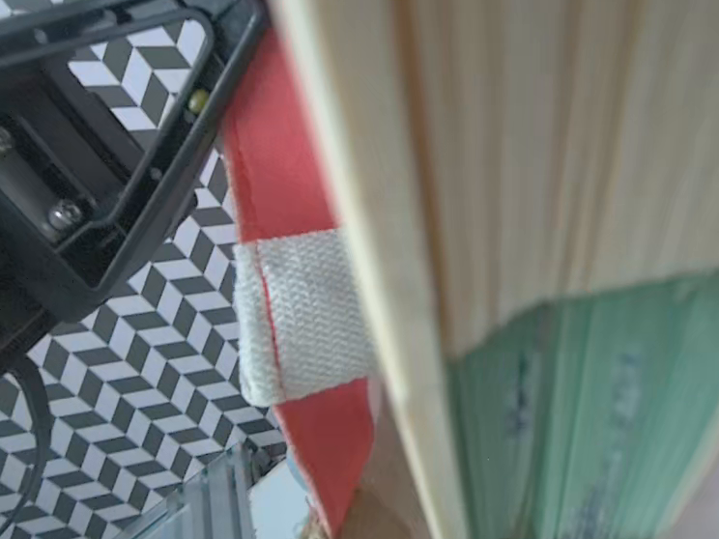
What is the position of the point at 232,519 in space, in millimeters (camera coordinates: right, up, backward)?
(-106, -196, -584)

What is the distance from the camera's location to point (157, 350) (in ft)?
1.921

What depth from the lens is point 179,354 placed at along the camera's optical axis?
0.595 m

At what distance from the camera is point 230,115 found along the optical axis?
6.08 inches

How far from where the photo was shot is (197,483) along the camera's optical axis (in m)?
0.635

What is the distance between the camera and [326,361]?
0.172m

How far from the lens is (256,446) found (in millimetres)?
645

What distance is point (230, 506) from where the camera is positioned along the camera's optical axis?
0.593 meters

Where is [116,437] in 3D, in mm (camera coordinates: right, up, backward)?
(-214, -137, -610)

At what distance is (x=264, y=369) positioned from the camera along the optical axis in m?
0.169

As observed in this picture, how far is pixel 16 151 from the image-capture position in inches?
6.06
